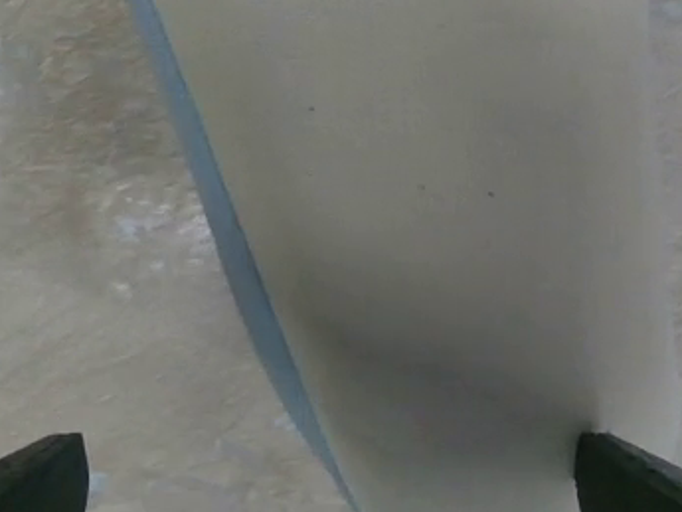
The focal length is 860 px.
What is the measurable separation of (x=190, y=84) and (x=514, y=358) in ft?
0.249

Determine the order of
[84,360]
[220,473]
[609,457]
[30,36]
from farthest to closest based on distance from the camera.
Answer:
[220,473] > [84,360] > [30,36] > [609,457]

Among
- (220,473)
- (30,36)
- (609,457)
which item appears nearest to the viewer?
(609,457)

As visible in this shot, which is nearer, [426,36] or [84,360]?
[426,36]

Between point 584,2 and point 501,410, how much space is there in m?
0.075

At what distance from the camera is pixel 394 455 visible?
16.2 centimetres

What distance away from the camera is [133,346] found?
0.189 meters

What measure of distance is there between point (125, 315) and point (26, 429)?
0.037 meters

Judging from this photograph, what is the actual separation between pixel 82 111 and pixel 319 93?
0.050m

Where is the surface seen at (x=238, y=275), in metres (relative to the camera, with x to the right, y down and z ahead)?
(-0.020, 0.004, 0.167)

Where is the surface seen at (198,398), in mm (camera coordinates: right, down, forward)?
(-33, 32, 198)

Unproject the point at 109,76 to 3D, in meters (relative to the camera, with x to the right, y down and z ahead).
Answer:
(-0.043, -0.034, 0.159)

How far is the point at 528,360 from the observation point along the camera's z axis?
16.0 centimetres

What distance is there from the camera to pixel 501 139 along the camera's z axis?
14.7cm

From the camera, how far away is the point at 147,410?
7.77 inches

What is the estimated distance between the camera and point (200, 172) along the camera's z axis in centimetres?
17.0

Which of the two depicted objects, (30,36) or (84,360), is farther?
(84,360)

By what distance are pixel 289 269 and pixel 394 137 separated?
2.9cm

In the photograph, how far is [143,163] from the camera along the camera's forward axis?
0.169 meters

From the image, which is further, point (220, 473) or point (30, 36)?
point (220, 473)

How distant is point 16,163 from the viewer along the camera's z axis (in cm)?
16.4

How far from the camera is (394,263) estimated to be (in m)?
0.150

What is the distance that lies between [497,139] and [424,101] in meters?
0.015
